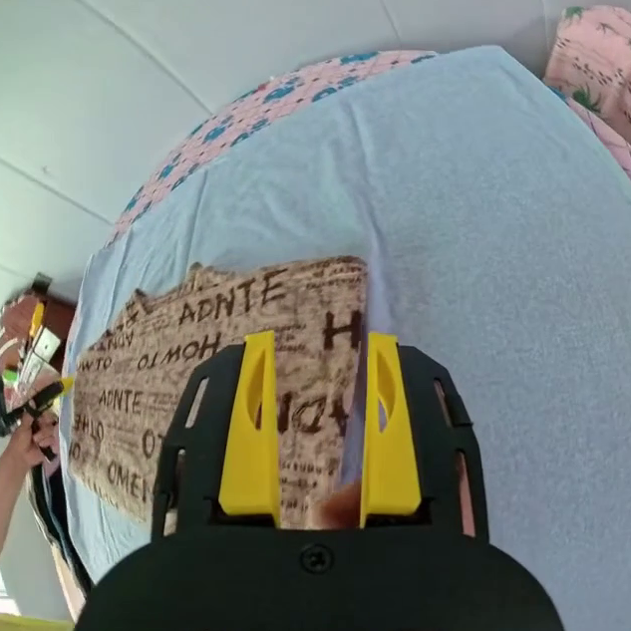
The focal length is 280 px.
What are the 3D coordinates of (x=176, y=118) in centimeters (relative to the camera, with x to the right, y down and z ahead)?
(-39.2, -57.7, 64.3)

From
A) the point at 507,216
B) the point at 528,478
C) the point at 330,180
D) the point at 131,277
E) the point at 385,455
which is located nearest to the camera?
the point at 385,455

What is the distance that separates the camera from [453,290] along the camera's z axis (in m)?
0.21

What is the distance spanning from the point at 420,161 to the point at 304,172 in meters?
0.15

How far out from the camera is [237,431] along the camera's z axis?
2.87 inches

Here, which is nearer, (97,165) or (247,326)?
(247,326)

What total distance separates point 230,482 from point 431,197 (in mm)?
279

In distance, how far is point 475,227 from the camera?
216mm

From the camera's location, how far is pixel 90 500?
15.36 inches

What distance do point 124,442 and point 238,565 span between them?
40.8 centimetres

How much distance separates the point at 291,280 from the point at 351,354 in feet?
0.31

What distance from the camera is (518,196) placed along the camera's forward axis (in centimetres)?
20.5

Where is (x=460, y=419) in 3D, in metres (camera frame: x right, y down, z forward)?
(0.045, 0.031, 0.075)

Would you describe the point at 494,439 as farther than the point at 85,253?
No

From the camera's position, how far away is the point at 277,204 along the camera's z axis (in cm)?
34.9

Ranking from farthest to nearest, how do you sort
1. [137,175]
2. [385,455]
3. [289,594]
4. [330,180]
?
[137,175]
[330,180]
[385,455]
[289,594]

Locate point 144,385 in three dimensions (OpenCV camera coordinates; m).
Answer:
(-0.236, 0.089, 0.331)

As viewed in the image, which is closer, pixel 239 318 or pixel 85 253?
pixel 239 318

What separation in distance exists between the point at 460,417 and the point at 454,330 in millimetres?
139

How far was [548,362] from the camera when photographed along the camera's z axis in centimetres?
15.6

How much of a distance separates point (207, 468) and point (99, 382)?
20.29 inches

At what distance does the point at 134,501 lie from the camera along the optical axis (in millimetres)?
272

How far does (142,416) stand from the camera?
313 millimetres
